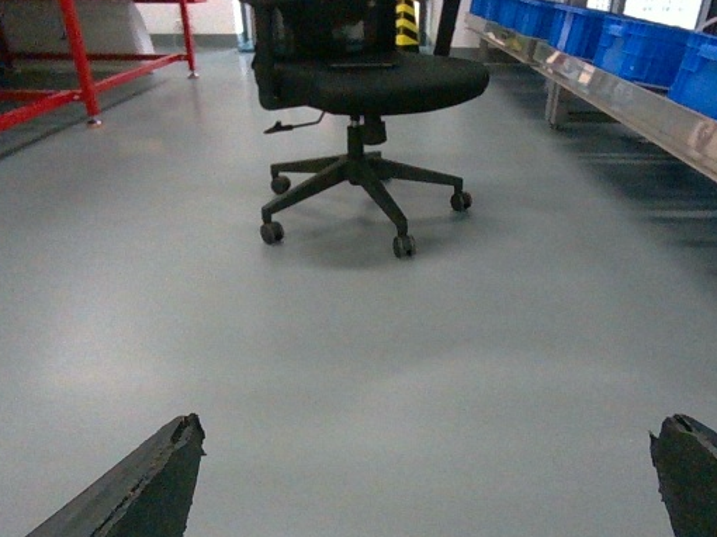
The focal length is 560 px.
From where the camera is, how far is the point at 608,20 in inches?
69.07

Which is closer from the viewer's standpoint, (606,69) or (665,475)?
(665,475)

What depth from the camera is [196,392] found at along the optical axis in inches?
39.01

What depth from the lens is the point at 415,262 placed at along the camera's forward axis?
1437 millimetres

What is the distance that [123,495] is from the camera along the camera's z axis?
7.8cm

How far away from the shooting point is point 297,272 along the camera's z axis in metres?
1.394

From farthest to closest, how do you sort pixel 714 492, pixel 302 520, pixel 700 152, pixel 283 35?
pixel 283 35 > pixel 700 152 > pixel 302 520 > pixel 714 492

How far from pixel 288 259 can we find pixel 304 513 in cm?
78.7

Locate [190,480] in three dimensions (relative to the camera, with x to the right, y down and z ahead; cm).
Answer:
(-3.0, 3.7, 9.7)

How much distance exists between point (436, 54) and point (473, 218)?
0.485 meters

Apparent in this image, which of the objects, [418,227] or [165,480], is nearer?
[165,480]

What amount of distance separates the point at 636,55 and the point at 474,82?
52.0cm

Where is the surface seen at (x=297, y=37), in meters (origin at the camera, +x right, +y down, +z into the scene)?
(-0.167, -0.632, 1.582)

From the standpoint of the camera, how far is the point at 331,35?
64.21 inches

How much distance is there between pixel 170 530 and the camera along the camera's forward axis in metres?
0.089

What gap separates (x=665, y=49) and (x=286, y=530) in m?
1.564

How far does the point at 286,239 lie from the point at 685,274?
102.8 cm

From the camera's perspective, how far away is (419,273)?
1.381 meters

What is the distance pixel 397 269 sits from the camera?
139.8cm

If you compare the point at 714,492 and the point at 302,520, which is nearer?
the point at 714,492

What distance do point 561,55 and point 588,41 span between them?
117 millimetres

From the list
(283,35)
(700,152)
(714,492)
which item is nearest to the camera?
(714,492)

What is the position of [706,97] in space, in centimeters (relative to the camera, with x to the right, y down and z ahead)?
(80.5, -39.5, 129.7)
